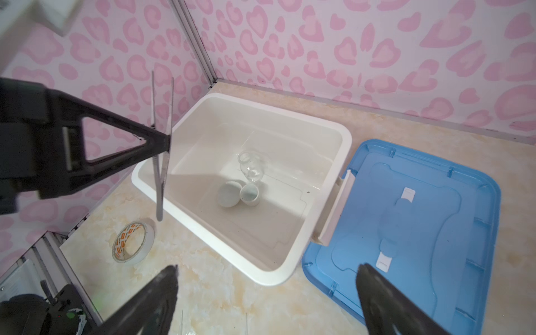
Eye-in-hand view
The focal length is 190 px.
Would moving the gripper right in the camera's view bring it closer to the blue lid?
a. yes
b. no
a. yes
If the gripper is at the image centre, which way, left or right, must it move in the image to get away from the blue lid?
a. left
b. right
a. left
